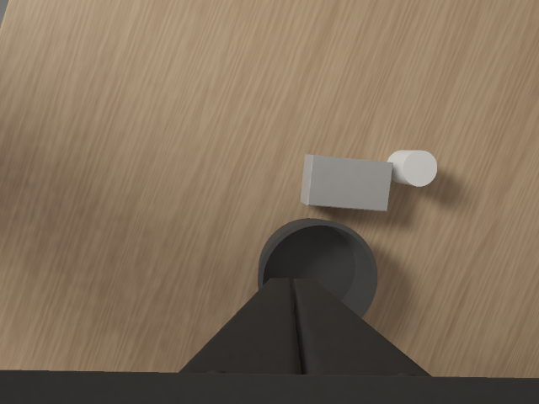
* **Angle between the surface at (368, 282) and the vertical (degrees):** 7°
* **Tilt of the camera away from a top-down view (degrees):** 10°
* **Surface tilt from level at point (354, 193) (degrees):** 0°
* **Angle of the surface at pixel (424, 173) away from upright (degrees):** 90°
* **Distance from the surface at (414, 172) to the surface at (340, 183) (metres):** 0.038 meters
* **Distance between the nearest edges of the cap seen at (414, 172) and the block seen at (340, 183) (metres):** 0.004 meters
